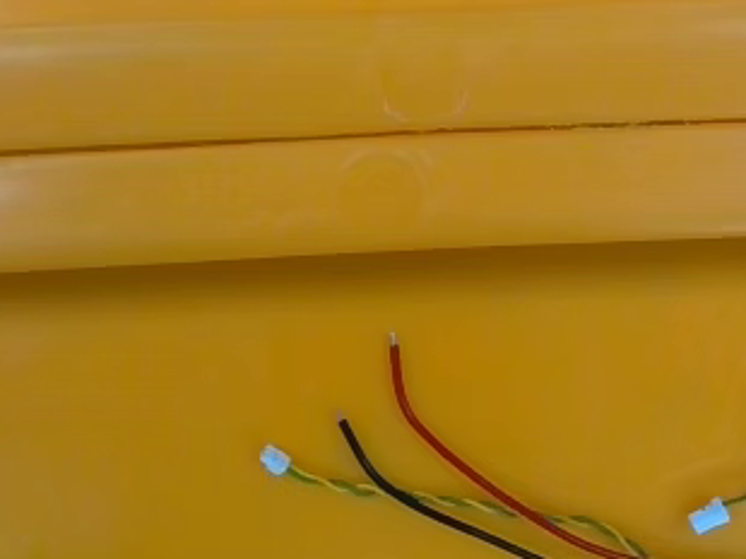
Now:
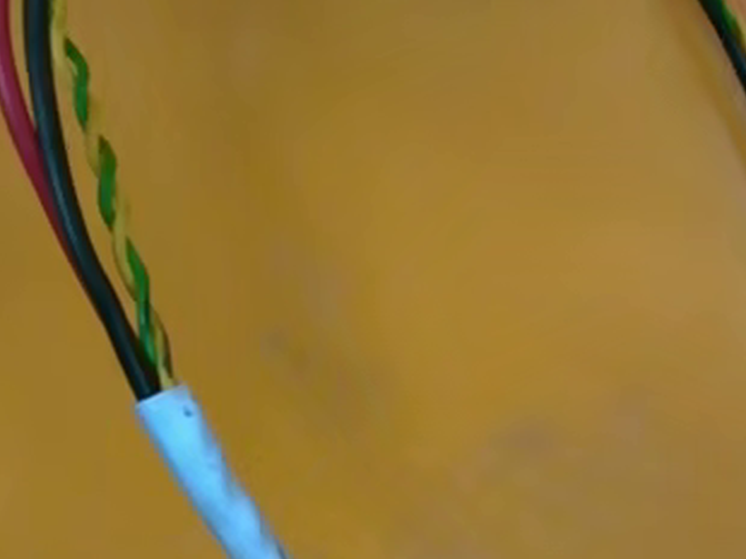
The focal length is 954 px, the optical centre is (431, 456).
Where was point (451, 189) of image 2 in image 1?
out of view
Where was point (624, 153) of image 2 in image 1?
out of view
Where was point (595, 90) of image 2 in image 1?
[424, 546]
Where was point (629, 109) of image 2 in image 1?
[445, 546]
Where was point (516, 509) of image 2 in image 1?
out of view
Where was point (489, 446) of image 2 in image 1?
out of view
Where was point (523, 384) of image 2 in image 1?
out of view
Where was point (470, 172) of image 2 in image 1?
out of view
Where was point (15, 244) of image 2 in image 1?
out of view
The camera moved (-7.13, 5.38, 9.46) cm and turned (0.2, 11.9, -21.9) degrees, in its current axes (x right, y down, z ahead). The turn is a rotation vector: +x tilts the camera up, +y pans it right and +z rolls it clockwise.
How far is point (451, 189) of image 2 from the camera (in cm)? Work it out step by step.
Same point in image 1: out of view, so can't triangulate
Depth by eye ≈ 11.5 cm
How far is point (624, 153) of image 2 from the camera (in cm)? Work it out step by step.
Same point in image 1: out of view, so can't triangulate
Depth by eye ≈ 11.5 cm
